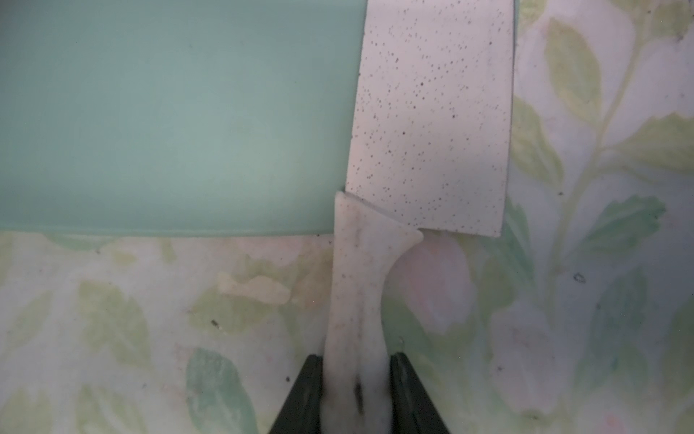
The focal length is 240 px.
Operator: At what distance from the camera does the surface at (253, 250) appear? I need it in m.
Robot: roughly 0.101 metres
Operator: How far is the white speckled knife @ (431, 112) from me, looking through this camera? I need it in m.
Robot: roughly 0.108 metres
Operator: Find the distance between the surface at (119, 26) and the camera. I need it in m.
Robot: roughly 0.097 metres
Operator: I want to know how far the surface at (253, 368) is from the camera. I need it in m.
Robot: roughly 0.100 metres
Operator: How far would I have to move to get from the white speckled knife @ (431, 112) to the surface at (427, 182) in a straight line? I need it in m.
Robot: roughly 0.029 metres
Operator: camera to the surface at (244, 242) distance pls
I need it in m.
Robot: roughly 0.101 metres
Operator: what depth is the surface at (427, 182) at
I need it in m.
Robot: roughly 0.106 metres
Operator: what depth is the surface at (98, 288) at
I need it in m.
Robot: roughly 0.097 metres
